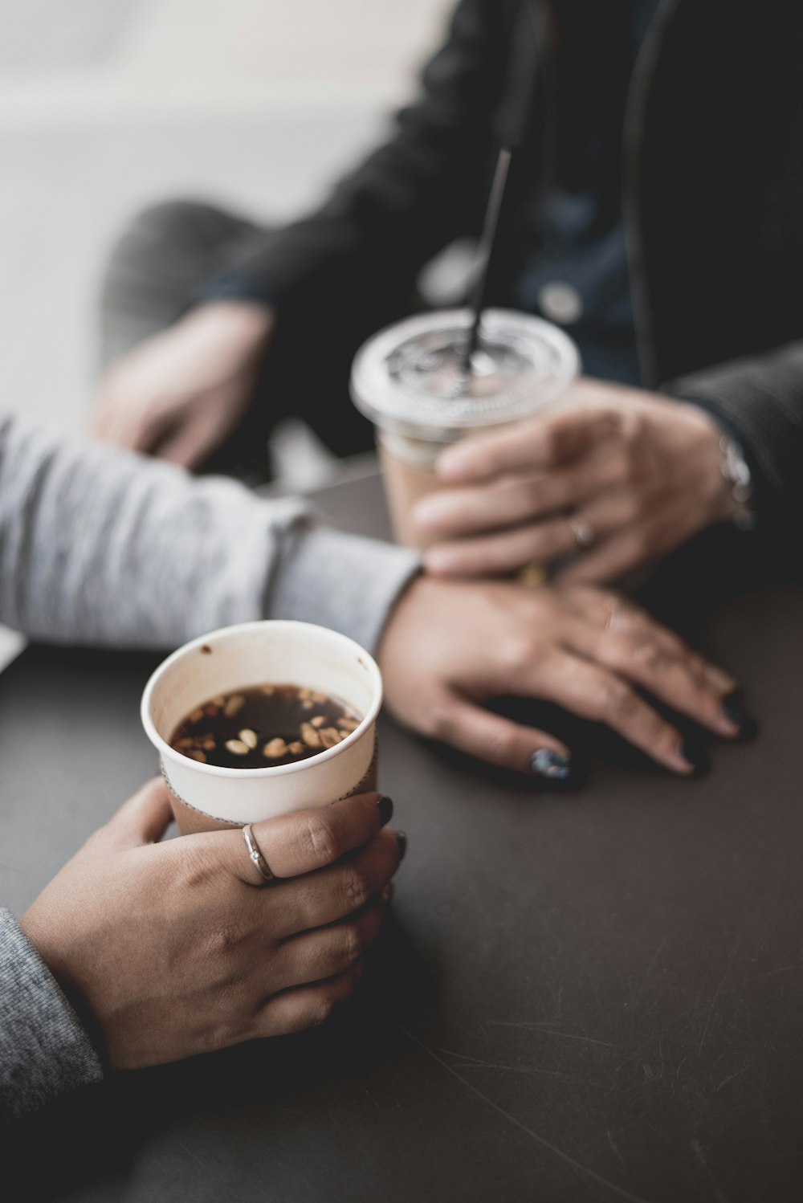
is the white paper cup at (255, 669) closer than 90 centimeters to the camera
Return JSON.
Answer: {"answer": true}
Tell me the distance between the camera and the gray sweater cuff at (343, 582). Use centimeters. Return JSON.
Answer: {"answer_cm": 67.4}
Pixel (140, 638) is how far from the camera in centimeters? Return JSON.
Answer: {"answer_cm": 68.1}
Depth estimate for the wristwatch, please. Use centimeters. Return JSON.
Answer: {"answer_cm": 75.1}
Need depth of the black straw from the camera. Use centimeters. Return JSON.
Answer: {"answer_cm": 66.0}
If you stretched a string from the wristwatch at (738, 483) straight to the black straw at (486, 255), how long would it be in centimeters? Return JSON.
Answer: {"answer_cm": 19.0}
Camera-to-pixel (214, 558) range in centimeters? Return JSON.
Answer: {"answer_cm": 67.7}
